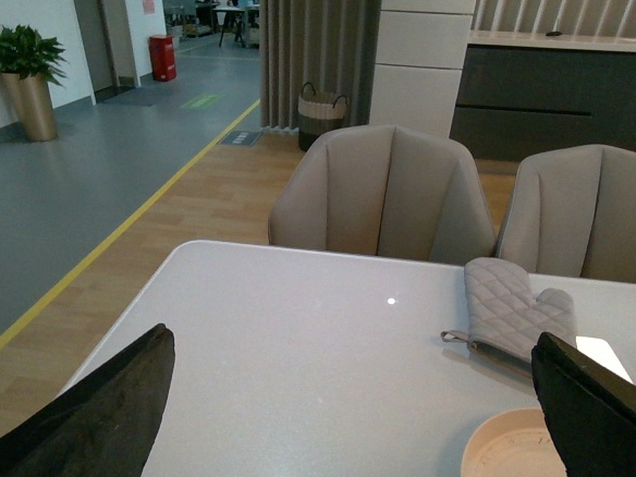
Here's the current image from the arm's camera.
[request] Tell me which of the spot at pixel (x=362, y=473) and the spot at pixel (x=608, y=455) is more distant from the lens.
[reply] the spot at pixel (x=362, y=473)
[request] I need to know if the spot at pixel (x=358, y=425) is closer than 79 cm to the camera. True or false?
[reply] true
[request] Which would the camera see as farther away: the spot at pixel (x=245, y=453) or the spot at pixel (x=208, y=344)?
[reply] the spot at pixel (x=208, y=344)
[request] Camera distance of the spot at pixel (x=111, y=331)?
[reply] approximately 60.4 cm
[request] The spot at pixel (x=369, y=194) — depth?
[reply] approximately 91.0 cm
